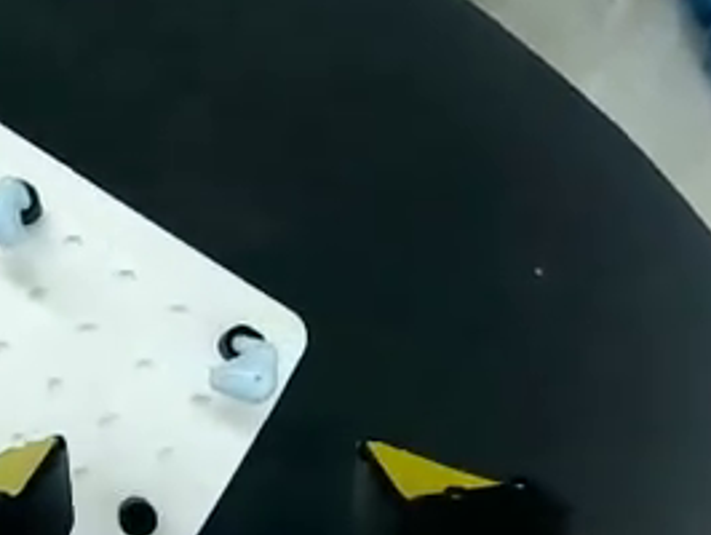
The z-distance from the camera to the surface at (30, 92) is 167 mm.
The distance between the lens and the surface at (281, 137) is 205 mm.
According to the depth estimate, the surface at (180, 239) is 179 mm from the camera.
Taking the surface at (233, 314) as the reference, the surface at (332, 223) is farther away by 33 mm.
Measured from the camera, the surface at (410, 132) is 232 mm away.
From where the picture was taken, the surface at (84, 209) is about 159 mm away.
